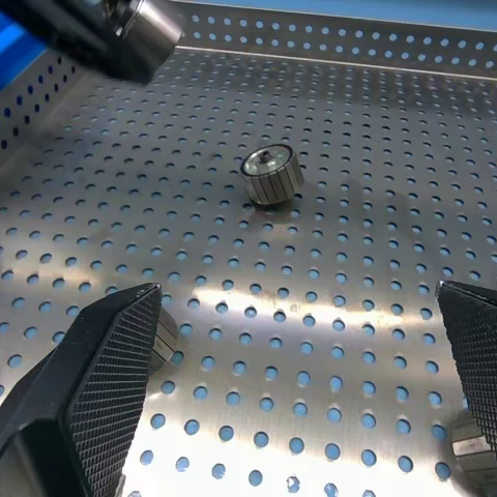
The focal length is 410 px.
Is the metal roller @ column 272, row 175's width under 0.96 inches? no
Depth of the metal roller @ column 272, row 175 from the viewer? about 25.3 centimetres
